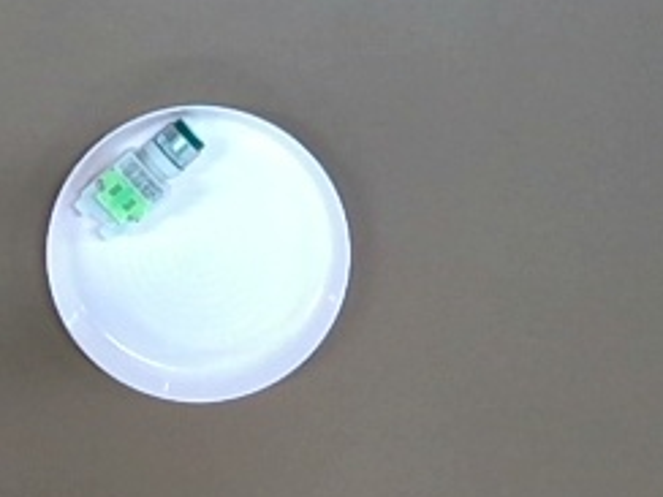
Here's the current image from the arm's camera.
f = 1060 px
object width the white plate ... 18.4cm
